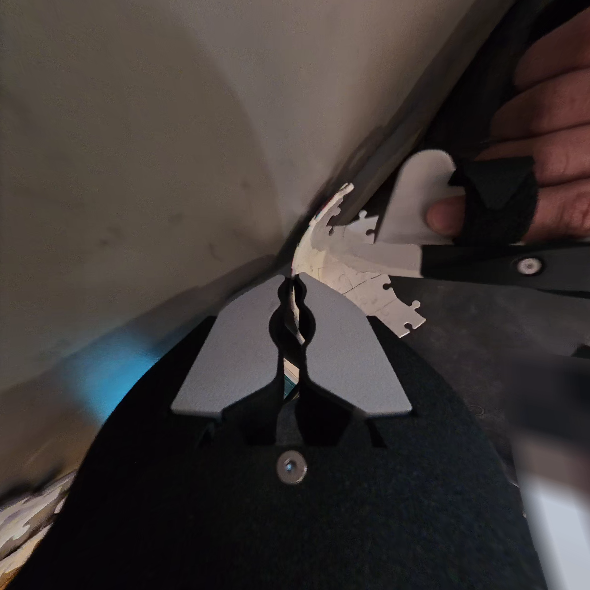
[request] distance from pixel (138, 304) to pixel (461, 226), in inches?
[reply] ~4.8 in
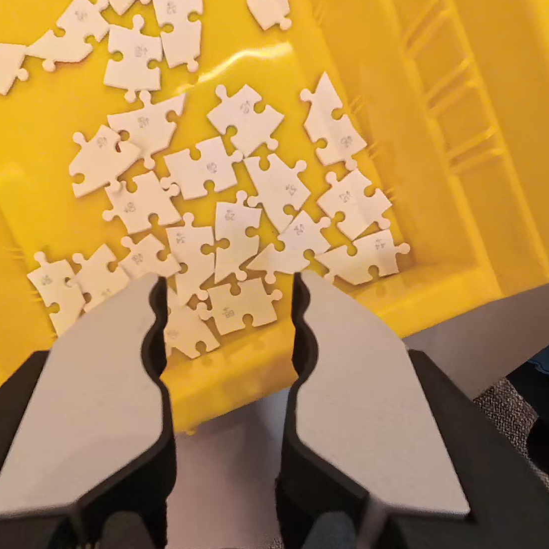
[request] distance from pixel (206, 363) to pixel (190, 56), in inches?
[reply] ~5.8 in
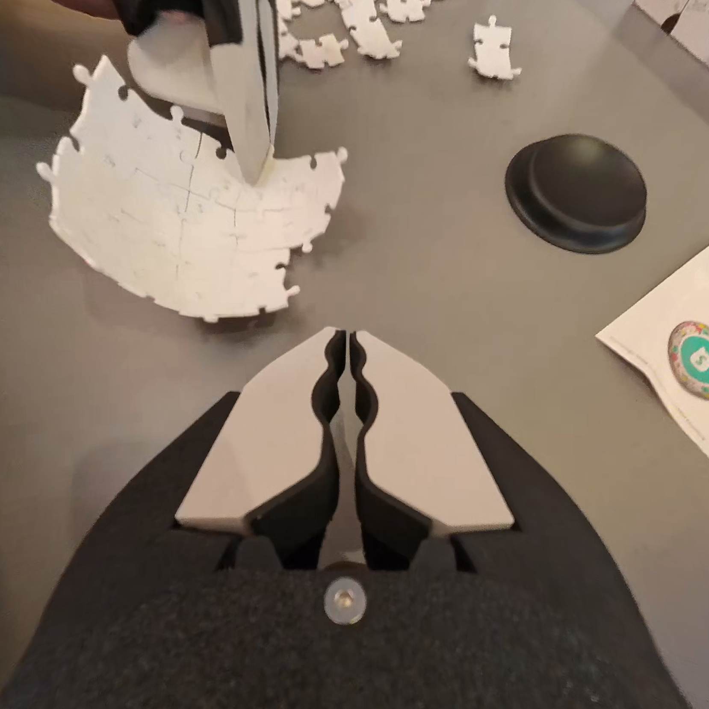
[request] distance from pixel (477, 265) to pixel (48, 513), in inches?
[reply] ~9.7 in
